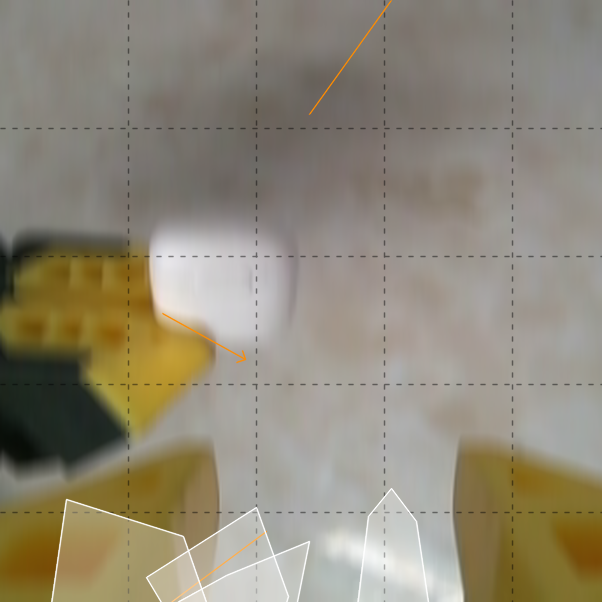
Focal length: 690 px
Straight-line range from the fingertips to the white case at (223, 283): 11.9cm.
